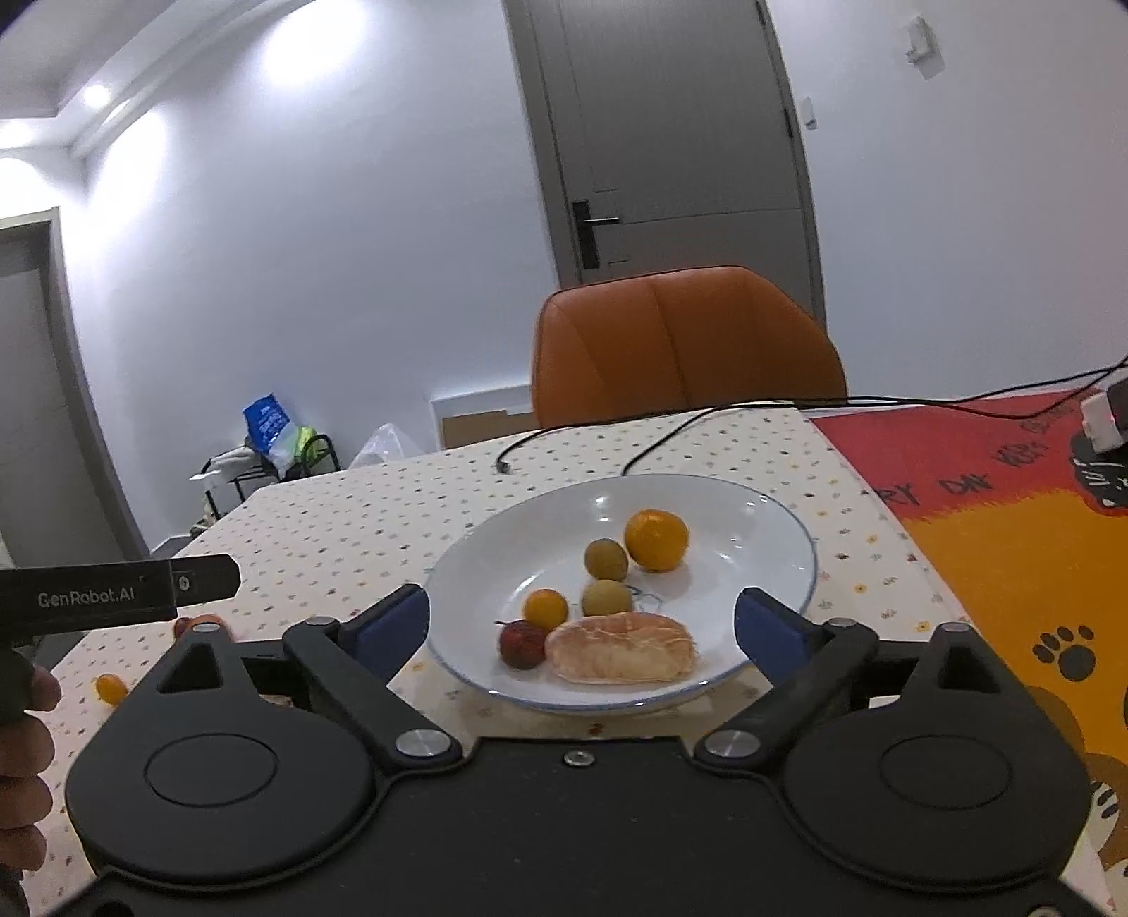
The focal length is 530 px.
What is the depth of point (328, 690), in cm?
6.6
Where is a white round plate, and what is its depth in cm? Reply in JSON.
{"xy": [769, 537], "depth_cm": 28.0}
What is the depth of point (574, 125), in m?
1.447
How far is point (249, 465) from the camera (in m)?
1.818
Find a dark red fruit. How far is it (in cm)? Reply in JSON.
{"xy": [520, 644], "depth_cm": 24.4}
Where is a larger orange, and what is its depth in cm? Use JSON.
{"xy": [656, 540], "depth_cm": 29.0}
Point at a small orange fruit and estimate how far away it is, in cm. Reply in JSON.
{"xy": [545, 609], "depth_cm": 26.4}
